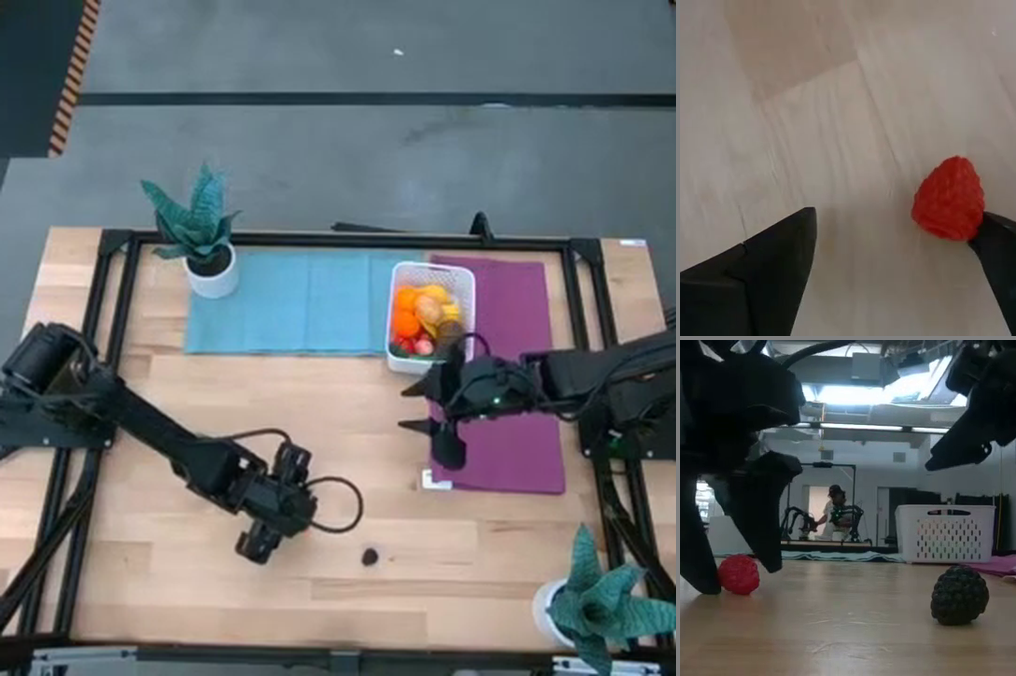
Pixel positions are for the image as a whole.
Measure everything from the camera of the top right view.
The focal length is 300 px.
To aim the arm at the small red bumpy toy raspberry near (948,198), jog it 1.4 cm right and 1.7 cm up.
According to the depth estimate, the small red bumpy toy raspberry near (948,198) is 9.0 cm from the camera.
